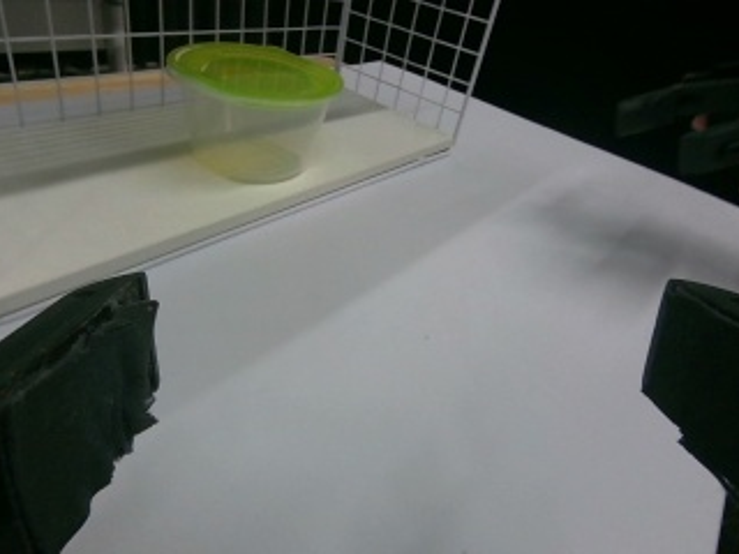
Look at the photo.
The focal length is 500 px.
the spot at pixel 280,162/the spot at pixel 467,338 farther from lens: the spot at pixel 280,162
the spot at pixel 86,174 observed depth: 289 mm
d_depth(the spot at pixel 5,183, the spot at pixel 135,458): 90 mm
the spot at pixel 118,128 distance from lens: 345 mm
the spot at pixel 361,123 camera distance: 450 mm
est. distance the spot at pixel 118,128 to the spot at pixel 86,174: 71 mm
